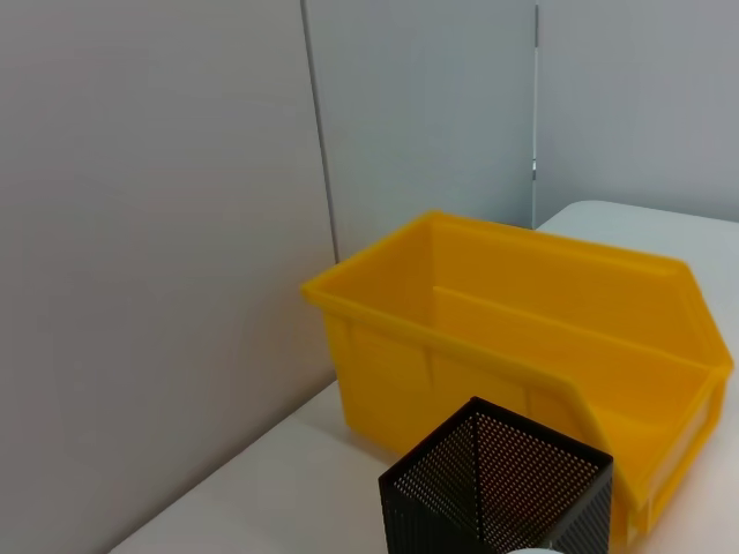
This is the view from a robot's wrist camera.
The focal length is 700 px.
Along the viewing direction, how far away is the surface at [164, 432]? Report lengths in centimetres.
Close to 44.2 cm.

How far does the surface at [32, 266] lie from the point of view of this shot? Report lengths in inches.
Its depth is about 13.8 in.

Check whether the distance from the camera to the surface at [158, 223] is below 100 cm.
yes

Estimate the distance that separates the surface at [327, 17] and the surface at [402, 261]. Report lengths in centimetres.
17.6 cm or so.

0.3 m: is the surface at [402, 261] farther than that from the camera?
yes

